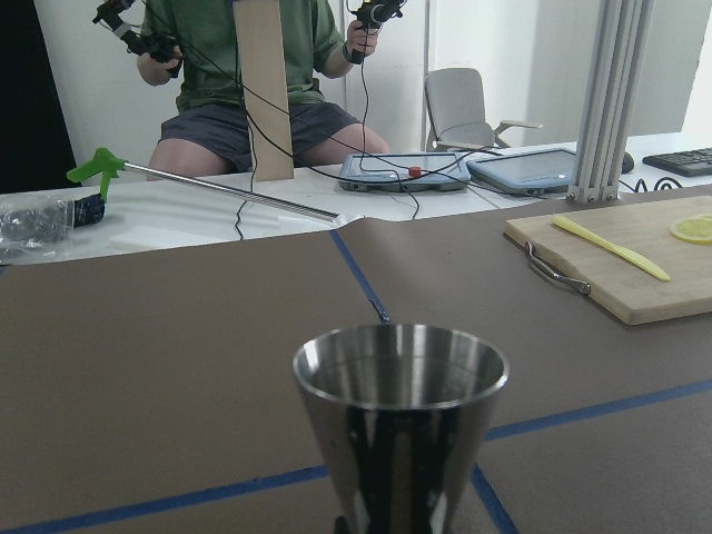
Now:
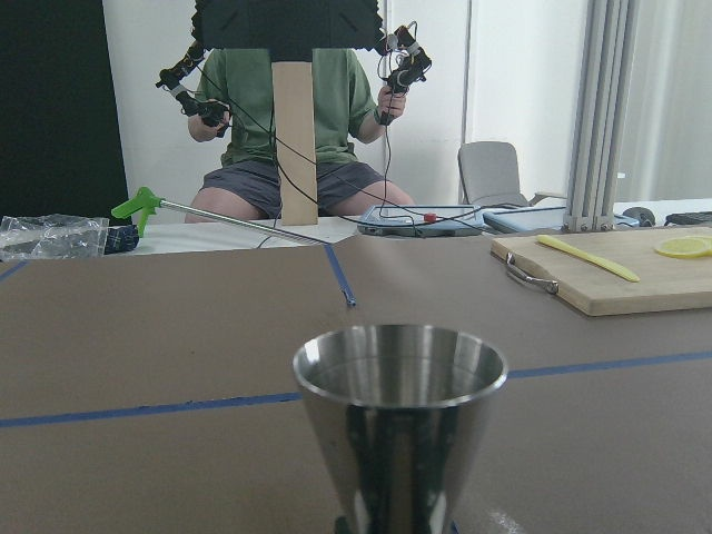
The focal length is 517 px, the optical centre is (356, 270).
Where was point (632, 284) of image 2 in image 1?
[664, 285]
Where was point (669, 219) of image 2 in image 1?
[646, 162]
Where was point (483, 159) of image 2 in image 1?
[449, 88]
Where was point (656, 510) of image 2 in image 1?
out of view
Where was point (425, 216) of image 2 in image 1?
[410, 170]
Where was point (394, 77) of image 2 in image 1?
[367, 11]
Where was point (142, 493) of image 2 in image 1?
out of view
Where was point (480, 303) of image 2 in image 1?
[515, 310]
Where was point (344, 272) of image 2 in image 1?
[361, 271]
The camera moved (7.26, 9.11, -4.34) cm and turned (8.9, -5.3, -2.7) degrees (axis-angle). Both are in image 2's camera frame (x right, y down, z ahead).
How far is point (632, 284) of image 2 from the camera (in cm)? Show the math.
Match in image 1: (664, 285)
Lens distortion: small
Corrected for the turn = (664, 285) rotated by (-8.9, 5.3, 2.7) degrees = (737, 387)
Parallax in x = 737 - 632 = 105 px
Pixels from centre = 737 - 356 = 381 px
Depth = (focal length * move right - pixels from centre * move ahead) / parallax = (517 * 7.26 - 381 * (-4.34)) / 105 = (3753.42 - (-1653.54)) / 105 = 5406.96 / 105 = 51.5 cm
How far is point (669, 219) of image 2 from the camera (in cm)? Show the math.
Match in image 1: (646, 162)
Lens distortion: small
Corrected for the turn = (646, 162) rotated by (-8.9, 5.3, 2.7) degrees = (709, 255)
Parallax in x = 709 - 669 = 40 px
Pixels from centre = 709 - 356 = 353 px
Depth = (focal length * move right - pixels from centre * move ahead) / parallax = (517 * 7.26 - 353 * (-4.34)) / 40 = (3753.42 - (-1532.02)) / 40 = 5285.44 / 40 = 132.1 cm
